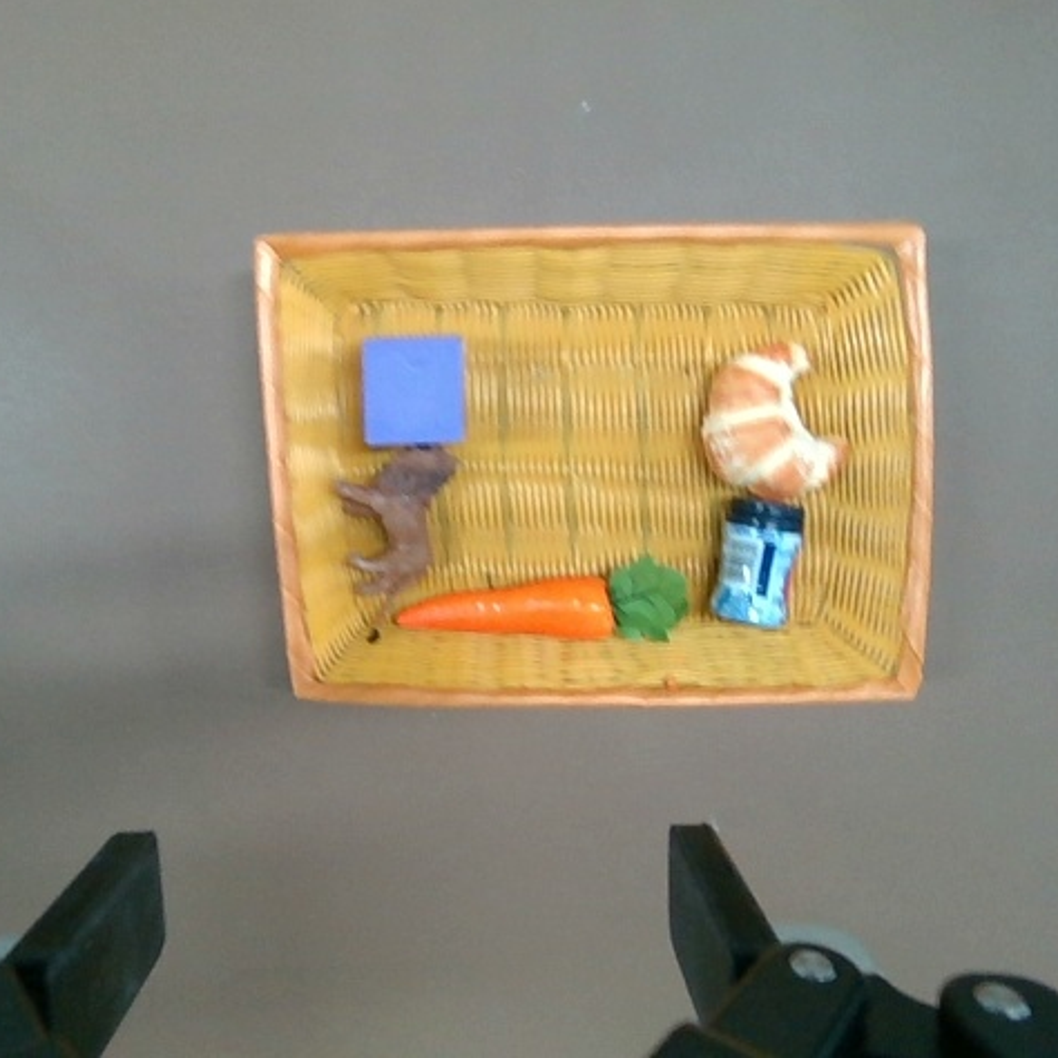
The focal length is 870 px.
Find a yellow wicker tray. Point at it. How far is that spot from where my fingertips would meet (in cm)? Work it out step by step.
Where the fingertips would meet: at (419, 840), depth ~ 16.4 cm
Yellow wicker tray: at (597, 331), depth ~ 56.6 cm
Forward = object depth - fingertip depth = 56.6 - 16.4 = 40.2 cm
Right of the fingertips ~ 9.0 cm
Down from the fingertips ~ -18.7 cm
Total distance = sqrt(forward**2 + right**2 + down**2) = sqrt(40.2**2 + 9.0**2 + (-18.7)**2) = 45.2 cm
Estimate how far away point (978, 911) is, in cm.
60.9
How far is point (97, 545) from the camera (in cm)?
59.6
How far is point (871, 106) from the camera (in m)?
0.549
